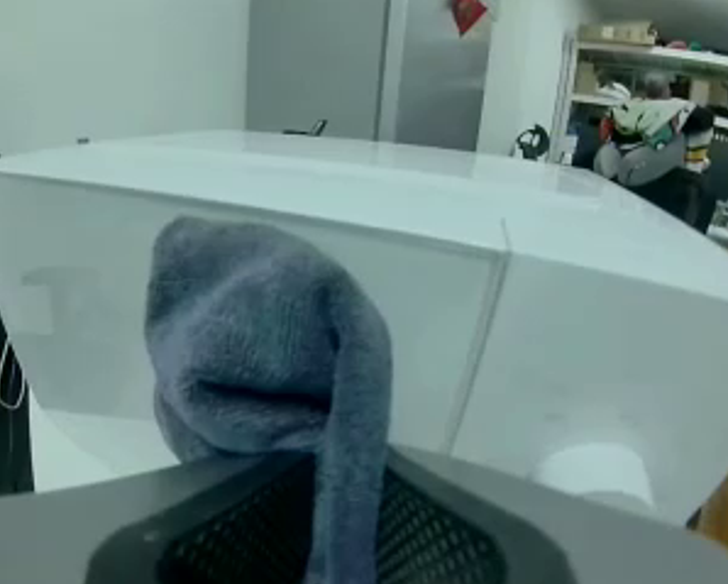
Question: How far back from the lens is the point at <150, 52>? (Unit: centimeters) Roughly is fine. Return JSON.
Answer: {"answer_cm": 83}

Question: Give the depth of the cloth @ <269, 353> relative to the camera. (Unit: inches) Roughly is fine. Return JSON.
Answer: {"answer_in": 4}

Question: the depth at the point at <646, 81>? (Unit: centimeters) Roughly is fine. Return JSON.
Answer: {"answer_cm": 253}

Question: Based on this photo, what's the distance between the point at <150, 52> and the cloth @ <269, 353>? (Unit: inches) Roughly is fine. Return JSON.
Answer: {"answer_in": 46}

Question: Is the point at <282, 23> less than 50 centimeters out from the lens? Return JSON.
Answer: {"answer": false}

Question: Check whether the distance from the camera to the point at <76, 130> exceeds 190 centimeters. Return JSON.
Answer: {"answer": false}

